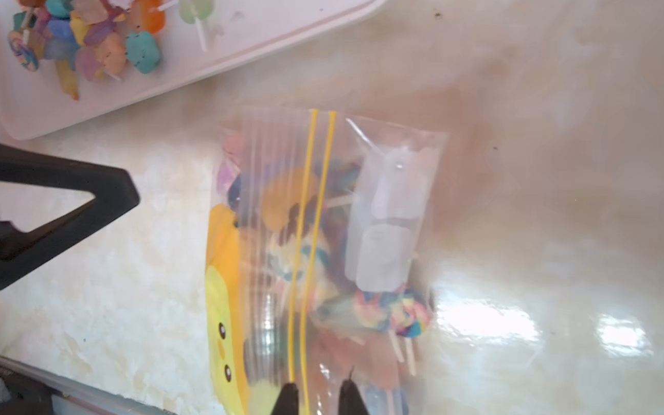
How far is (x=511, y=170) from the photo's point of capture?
149mm

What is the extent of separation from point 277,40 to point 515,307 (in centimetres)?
16.5

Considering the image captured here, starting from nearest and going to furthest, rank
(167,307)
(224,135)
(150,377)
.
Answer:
(224,135), (167,307), (150,377)

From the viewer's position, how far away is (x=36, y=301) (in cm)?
34.2

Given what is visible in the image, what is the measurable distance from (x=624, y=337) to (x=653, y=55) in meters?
0.10

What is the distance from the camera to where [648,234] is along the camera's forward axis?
13.4 centimetres

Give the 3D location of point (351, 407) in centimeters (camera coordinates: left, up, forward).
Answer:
(-0.4, -4.4, 8.3)

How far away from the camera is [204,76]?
0.20 m

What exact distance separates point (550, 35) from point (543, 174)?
50mm

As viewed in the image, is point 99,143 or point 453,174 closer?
point 453,174

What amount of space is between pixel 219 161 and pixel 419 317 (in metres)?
0.14

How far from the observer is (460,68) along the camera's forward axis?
5.97 inches

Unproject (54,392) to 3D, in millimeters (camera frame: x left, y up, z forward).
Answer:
(295, -183, 350)

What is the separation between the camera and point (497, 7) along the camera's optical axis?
14.3cm

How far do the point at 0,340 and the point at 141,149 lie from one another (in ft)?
1.15

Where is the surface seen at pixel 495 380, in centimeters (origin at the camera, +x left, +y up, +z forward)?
(-7.4, -7.4, 16.2)

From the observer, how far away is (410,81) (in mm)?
161

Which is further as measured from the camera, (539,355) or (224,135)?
(224,135)

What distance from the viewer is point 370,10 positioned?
0.16 meters

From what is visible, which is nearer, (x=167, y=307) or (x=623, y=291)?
(x=623, y=291)

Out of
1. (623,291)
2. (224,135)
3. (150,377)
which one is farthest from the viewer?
(150,377)

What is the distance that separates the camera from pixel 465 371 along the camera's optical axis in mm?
167

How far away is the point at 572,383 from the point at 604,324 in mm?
27
